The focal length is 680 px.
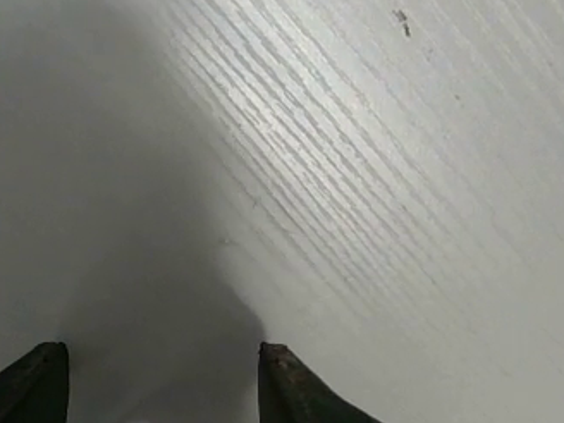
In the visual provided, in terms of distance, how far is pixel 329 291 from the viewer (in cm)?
15.3

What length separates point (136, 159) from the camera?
0.14m

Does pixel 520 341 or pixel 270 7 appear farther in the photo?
pixel 520 341

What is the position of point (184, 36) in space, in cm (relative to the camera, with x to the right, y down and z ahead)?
(-1.9, -3.4, 13.4)

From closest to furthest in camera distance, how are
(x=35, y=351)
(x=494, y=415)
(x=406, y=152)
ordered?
(x=35, y=351) → (x=406, y=152) → (x=494, y=415)

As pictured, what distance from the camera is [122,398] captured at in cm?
14.8

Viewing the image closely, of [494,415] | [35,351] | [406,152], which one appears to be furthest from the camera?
[494,415]

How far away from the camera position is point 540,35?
0.15 meters

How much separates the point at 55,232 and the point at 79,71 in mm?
33

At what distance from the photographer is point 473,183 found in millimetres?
156

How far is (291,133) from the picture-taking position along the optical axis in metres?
0.14

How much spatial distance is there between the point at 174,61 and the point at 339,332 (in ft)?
0.23

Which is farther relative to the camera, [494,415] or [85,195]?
[494,415]

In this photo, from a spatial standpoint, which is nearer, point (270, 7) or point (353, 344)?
point (270, 7)

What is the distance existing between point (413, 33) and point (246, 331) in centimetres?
7.1

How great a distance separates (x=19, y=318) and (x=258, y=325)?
0.173ft

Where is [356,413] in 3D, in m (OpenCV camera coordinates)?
(0.011, 0.030, 0.101)

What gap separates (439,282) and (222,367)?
0.05 m

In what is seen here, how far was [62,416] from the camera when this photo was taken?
133 mm

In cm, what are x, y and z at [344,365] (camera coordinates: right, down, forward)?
(1.5, 3.6, 15.9)

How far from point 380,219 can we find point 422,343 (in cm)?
3.3

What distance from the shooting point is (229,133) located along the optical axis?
0.14 meters

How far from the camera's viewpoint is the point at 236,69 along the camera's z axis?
5.44 inches
